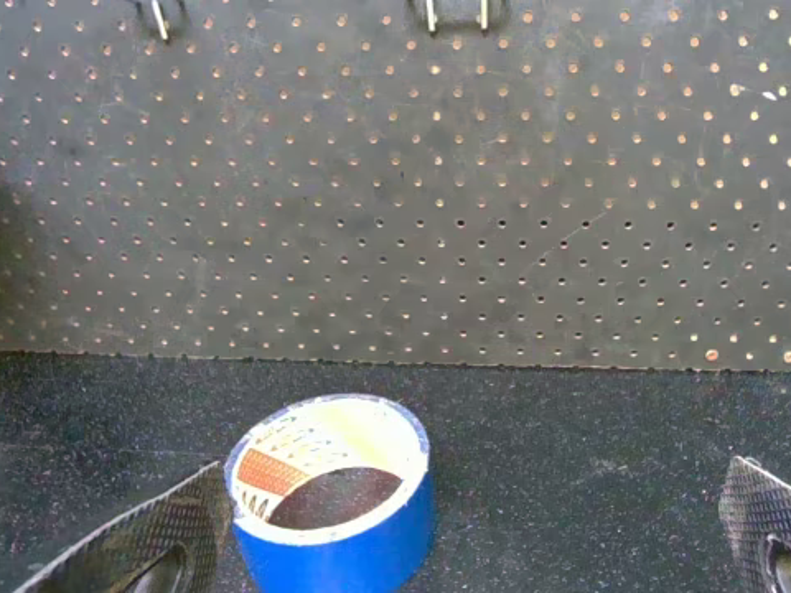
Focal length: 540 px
Query: Which is the closer one to the gripper tips, the pegboard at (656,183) or the tape roll? Answer in a sentence.
Result: Checking the pegboard against the tape roll, the one nearer my gripper is the tape roll.
